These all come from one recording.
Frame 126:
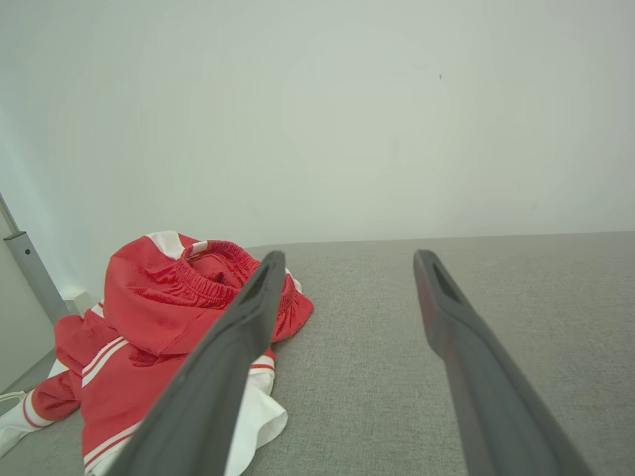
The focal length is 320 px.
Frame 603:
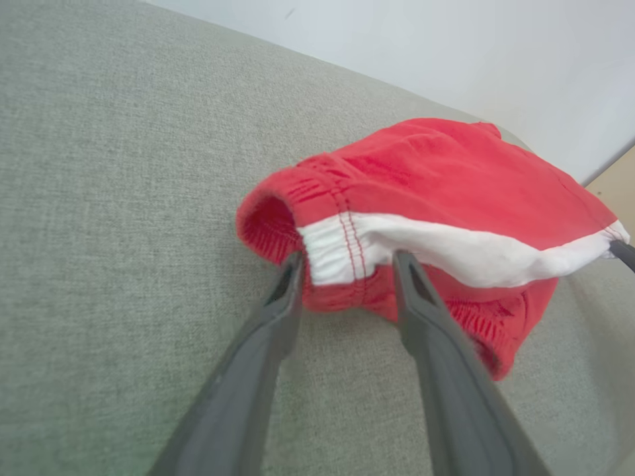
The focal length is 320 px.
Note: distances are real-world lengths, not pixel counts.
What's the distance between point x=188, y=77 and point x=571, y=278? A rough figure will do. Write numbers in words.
thirty-nine centimetres

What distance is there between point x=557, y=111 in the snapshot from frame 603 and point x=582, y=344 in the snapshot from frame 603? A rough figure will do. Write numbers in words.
eighty-four centimetres

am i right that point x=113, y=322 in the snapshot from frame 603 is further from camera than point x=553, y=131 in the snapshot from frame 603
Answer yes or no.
no

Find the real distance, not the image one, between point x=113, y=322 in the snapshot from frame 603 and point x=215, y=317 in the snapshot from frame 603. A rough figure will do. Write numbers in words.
four centimetres

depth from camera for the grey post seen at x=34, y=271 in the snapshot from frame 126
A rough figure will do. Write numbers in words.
eighty-eight centimetres

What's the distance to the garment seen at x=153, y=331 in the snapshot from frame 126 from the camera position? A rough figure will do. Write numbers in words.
twenty-eight centimetres

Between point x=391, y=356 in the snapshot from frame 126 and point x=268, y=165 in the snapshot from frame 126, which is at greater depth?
point x=268, y=165 in the snapshot from frame 126

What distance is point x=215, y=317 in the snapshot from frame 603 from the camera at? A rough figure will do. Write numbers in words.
fourteen centimetres

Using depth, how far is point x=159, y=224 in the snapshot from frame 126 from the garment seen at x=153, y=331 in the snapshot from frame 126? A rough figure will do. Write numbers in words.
sixty-one centimetres

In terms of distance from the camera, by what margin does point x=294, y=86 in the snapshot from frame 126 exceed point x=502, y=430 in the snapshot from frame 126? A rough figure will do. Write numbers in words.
fifty-eight centimetres

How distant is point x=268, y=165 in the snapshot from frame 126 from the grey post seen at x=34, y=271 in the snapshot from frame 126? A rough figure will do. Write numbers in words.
seventy centimetres

